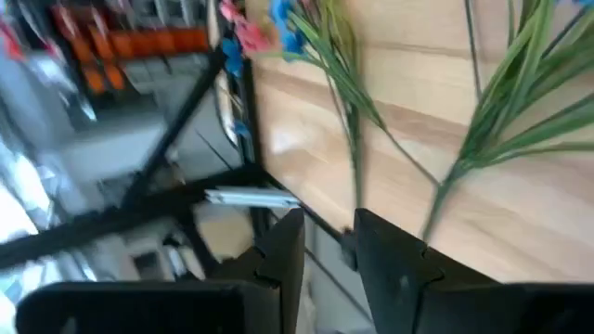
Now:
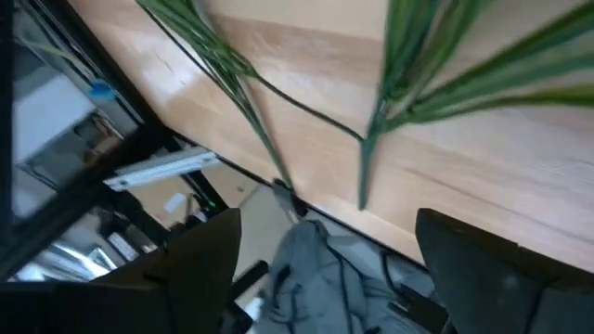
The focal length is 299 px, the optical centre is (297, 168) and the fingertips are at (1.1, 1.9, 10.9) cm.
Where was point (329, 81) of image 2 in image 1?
[427, 147]
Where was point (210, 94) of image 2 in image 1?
[327, 147]
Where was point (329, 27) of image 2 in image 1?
[439, 114]
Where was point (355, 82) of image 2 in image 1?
[444, 150]
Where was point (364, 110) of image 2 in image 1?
[444, 169]
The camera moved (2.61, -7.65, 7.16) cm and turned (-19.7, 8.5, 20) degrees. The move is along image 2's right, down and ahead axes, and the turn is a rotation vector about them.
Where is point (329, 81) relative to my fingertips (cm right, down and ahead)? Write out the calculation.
Same point in image 1: (427, 147)
Lens distortion: small
Without the rotation = (427, 147) rotated by (19.7, -8.5, -20) degrees = (355, 3)
Parallax in y = 3 - 81 = -78 px
Pixels from centre = 3 - 168 = -165 px
Depth = (focal length * move down - pixels from centre * move ahead) / parallax = (299 * (-7.65) - (-165) * 7.16) / (-78) = (-2287.35 - (-1181.4)) / (-78) = -1105.95 / (-78) = 14.2 cm
Right of the camera = (x - centre x) * depth / focal length = (329 - 297) * 14.2 / 299 = 1.5 cm
Down from the camera = (y - centre y) * depth / focal length = (81 - 168) * 14.2 / 299 = -4.1 cm
Offset = (right, down, depth) - fingertips = (1.5, -4.1, 14.2) - (1.1, 1.9, 10.9) = (0.4, -6.0, 3.3) cm
Between the fingers? no
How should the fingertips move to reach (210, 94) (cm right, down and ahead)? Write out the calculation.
Same point in image 1: (327, 147)
Lens distortion: small
Without the rotation = (327, 147) rotated by (19.7, -8.5, -20) degrees = (255, 37)
Parallax in y = 37 - 94 = -57 px
Pixels from centre = 37 - 168 = -131 px
Depth = (focal length * move down - pixels from centre * move ahead) / parallax = (299 * (-7.65) - (-131) * 7.16) / (-57) = (-2287.35 - (-937.96)) / (-57) = -1349.39 / (-57) = 23.7 cm
Right of the camera = (x - centre x) * depth / focal length = (210 - 297) * 23.7 / 299 = -6.9 cm
Down from the camera = (y - centre y) * depth / focal length = (94 - 168) * 23.7 / 299 = -5.9 cm
Offset = (right, down, depth) - fingertips = (-6.9, -5.9, 23.7) - (1.1, 1.9, 10.9) = (-8.0, -7.8, 12.8) cm
Between the fingers? no
